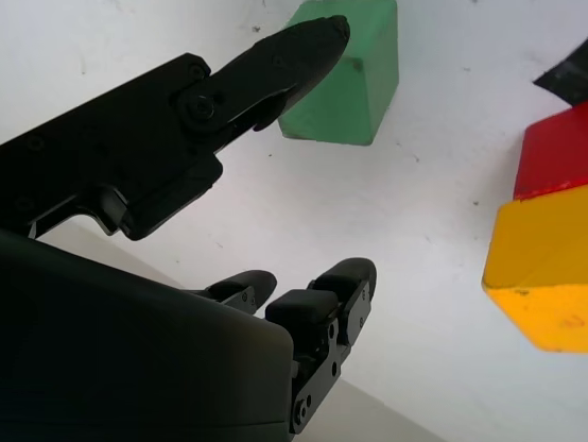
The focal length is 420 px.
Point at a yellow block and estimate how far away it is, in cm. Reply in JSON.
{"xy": [535, 278], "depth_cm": 15.1}
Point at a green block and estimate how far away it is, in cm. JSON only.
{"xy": [344, 108], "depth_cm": 18.2}
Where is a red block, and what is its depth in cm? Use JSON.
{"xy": [553, 160], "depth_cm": 17.7}
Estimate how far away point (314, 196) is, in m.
0.333
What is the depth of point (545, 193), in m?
0.172
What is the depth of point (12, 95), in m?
0.436
